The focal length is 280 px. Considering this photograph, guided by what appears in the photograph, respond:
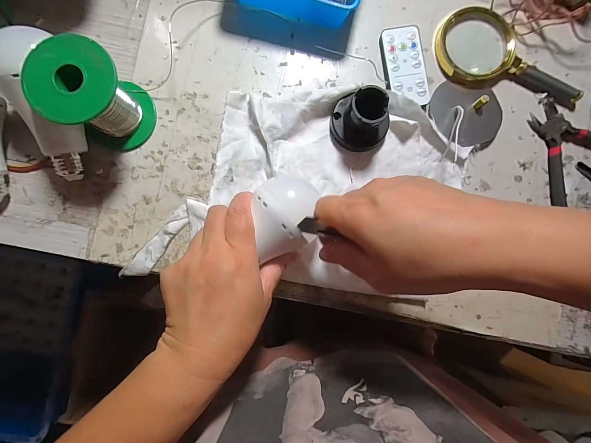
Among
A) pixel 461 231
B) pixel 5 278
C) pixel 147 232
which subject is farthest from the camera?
pixel 5 278

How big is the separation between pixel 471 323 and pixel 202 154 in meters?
0.323

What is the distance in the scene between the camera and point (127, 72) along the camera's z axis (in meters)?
0.284

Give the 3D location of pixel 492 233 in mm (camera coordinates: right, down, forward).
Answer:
(94, 6, 135)

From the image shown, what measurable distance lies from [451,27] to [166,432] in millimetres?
440

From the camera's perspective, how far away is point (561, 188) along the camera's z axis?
29.1 cm

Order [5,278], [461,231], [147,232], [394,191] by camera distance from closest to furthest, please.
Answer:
[461,231], [394,191], [147,232], [5,278]

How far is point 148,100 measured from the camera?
0.283m

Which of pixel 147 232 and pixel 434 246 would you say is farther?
pixel 147 232

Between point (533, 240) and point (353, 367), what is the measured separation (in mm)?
193

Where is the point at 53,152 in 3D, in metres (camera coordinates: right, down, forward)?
(-0.216, -0.061, 0.252)

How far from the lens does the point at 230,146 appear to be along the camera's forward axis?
285 millimetres

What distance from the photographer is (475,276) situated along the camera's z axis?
137mm

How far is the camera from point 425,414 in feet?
0.638

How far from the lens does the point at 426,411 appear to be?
0.198 metres

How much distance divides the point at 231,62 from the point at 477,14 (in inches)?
10.40

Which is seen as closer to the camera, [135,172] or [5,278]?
[135,172]

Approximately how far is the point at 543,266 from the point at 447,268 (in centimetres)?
3.8

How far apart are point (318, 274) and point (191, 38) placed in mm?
274

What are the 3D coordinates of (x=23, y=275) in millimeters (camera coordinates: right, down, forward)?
(-916, 181, 951)

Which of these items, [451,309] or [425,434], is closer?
[425,434]

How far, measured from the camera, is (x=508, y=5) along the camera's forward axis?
0.305 metres

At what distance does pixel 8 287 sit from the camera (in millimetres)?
935
